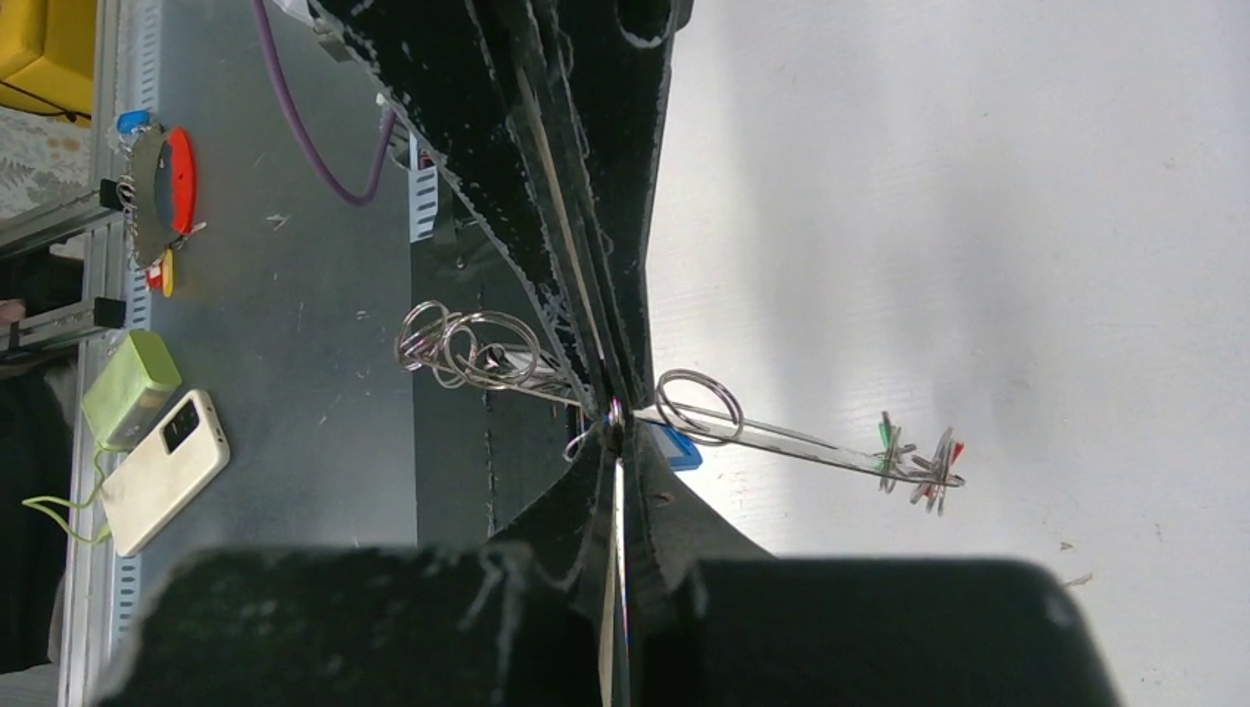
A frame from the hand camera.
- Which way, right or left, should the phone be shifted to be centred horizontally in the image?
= right
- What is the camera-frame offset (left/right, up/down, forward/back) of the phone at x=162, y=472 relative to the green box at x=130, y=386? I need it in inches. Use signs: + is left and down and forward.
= [-1.3, 3.0, -0.2]
